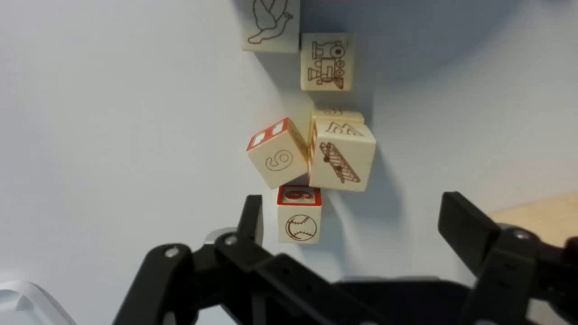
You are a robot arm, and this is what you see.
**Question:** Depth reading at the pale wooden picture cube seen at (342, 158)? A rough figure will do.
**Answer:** 172 millimeters

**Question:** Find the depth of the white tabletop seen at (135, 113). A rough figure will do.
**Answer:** 224 millimeters

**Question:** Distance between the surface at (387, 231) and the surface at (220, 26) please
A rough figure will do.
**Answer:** 189 millimeters

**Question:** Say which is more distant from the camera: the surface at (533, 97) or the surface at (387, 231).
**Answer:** the surface at (387, 231)

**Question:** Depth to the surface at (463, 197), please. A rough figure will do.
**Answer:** 147 millimeters

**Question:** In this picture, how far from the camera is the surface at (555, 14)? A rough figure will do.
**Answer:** 190 millimeters

